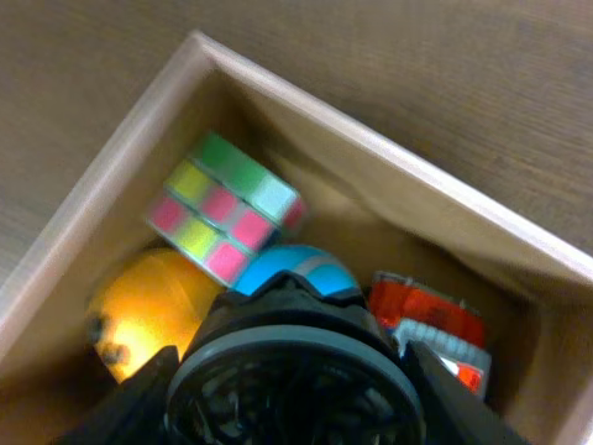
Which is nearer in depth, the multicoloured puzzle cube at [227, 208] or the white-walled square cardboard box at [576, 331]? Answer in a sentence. Between the multicoloured puzzle cube at [227, 208] and the white-walled square cardboard box at [576, 331], the one more in the foreground is the white-walled square cardboard box.
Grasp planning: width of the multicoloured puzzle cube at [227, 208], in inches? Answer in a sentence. The multicoloured puzzle cube at [227, 208] has a width of 2.4 in.
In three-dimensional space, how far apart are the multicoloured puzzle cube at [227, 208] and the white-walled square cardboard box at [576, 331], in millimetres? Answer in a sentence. A string stretched from the multicoloured puzzle cube at [227, 208] to the white-walled square cardboard box at [576, 331] would measure 154 mm.
